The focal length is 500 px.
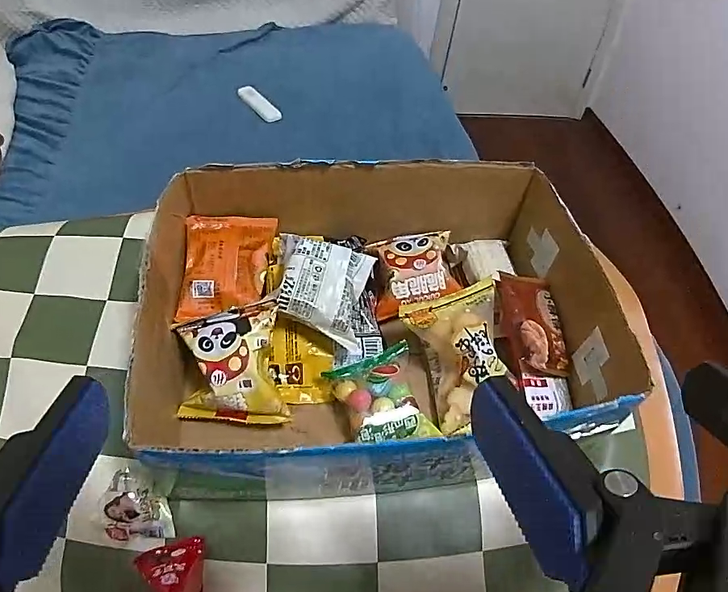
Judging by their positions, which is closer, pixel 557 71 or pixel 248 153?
pixel 248 153

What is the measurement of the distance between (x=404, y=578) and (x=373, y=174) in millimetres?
317

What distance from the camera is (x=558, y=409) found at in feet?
1.211

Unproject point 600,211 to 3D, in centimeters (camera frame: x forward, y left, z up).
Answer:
(177.2, -93.1, 29.9)

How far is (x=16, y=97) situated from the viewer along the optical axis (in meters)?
1.007

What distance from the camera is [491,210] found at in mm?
461

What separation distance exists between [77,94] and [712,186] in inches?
84.08

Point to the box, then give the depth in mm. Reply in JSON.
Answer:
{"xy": [148, 291], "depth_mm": 307}

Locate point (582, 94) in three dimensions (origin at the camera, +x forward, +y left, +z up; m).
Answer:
(2.052, -1.063, 0.896)

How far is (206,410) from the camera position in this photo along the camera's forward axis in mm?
343

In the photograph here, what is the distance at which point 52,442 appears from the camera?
7.9cm

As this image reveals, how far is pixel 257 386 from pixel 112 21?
4.734ft

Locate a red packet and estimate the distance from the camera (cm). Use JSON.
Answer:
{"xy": [173, 577], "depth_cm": 27.3}

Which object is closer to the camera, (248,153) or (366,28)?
(248,153)

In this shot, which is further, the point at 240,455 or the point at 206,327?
the point at 206,327

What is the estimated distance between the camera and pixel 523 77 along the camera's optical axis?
1917mm

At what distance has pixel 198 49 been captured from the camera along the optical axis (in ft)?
4.089

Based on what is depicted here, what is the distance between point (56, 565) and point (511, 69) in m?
2.122

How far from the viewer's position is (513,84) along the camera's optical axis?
6.350 feet
